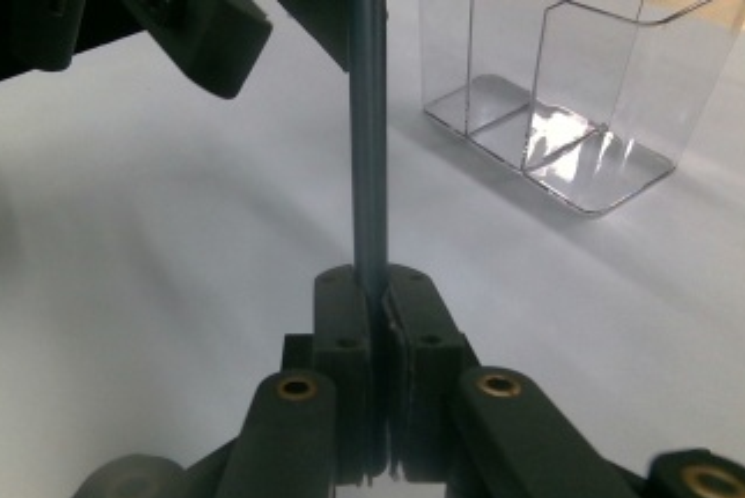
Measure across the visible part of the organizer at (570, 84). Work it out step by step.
Physical size: about 13.2 cm
Opposite edges: (424, 106), (702, 106)
Size in the image = 702 - 424 = 278 px
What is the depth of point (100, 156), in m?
0.33
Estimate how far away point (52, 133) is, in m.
0.36
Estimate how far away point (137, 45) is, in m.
0.44
